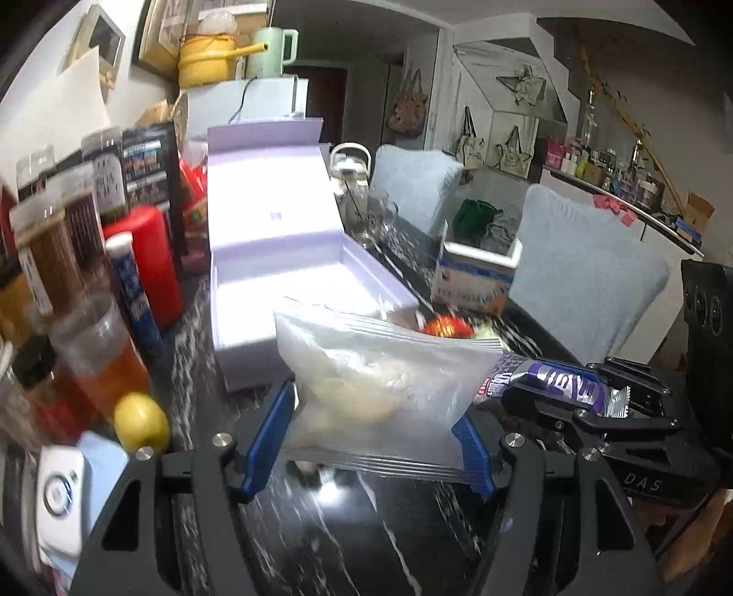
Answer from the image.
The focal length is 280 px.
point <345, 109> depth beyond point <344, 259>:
2.712 m
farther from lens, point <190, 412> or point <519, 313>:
Point <519, 313>
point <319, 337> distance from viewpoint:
0.102 m
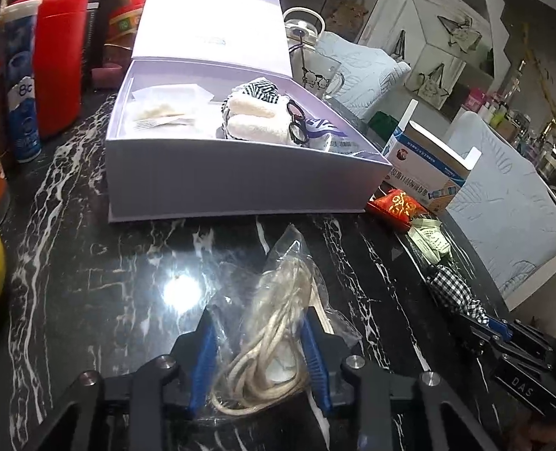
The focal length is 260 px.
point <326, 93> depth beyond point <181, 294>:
0.321 m
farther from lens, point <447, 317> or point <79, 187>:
Point <447, 317>
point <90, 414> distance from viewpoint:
0.041 m
